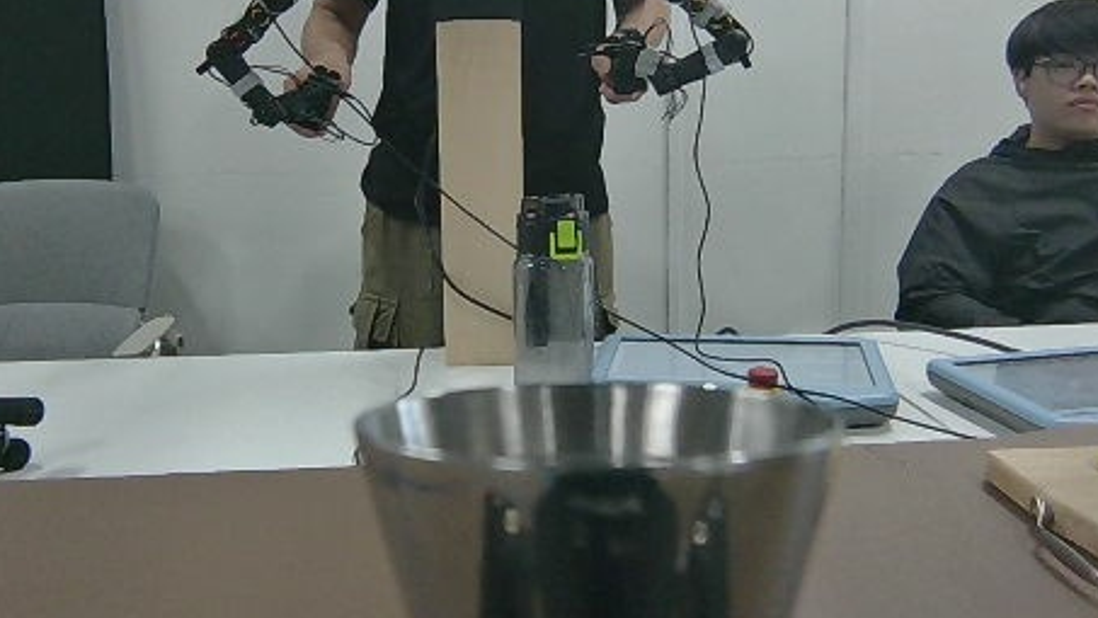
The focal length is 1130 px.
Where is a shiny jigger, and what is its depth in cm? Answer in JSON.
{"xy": [597, 539], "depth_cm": 22.9}
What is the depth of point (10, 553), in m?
0.573
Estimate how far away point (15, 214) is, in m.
2.257
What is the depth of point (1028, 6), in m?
2.670
